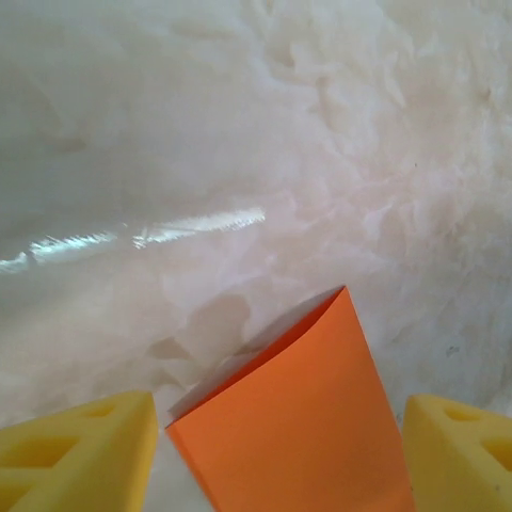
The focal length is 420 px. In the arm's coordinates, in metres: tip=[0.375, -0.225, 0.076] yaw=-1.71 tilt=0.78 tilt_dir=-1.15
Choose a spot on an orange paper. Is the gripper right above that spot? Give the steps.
Orange paper: at (297, 434)
Where the gripper would land: (164, 351)
Gap right in the image: about 0.058 m
Gap up in the image: about -0.046 m
Image right, in the arm's axes = (cos(yaw), sin(yaw)) = (cos(-1.71), sin(-1.71)) = (-0.139, -0.990)
Image up, in the arm's axes = (-sin(yaw), cos(yaw)) = (0.990, -0.139)
Move = gap right * image right + gap up * image up = 0.058 * (-0.139, -0.990) + (-0.046) * (0.990, -0.139) = (-0.054, -0.051) m
New position = tip + move = (0.375, -0.225) + (-0.054, -0.051) = (0.321, -0.276) m
Length of the move = sqrt((-0.054)^2 + (-0.051)^2) = 0.074 m
Lined up (within 0.02 m)? 0.074 >= 0.02, so no
